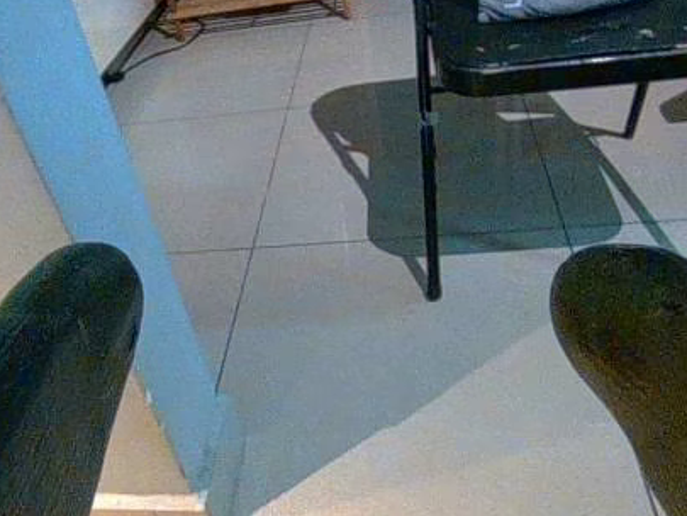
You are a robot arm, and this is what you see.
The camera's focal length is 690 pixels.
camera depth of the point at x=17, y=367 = 7 cm
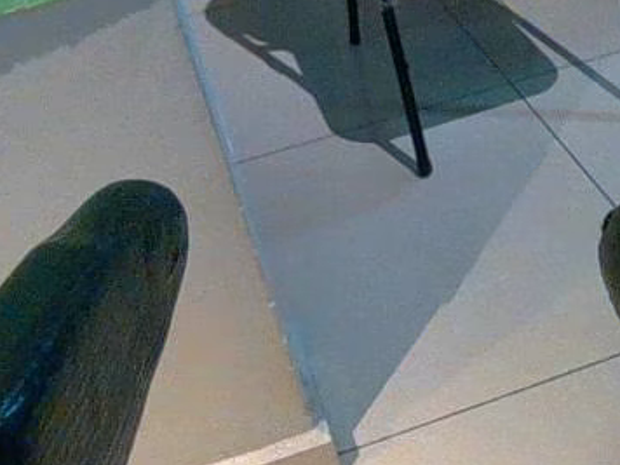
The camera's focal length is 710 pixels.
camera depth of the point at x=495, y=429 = 81 cm
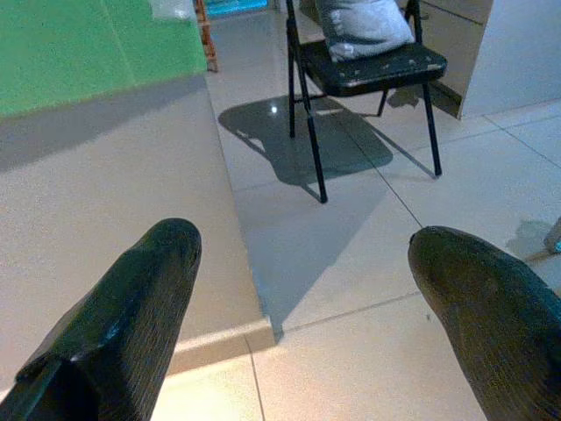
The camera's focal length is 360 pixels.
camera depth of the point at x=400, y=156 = 120 cm
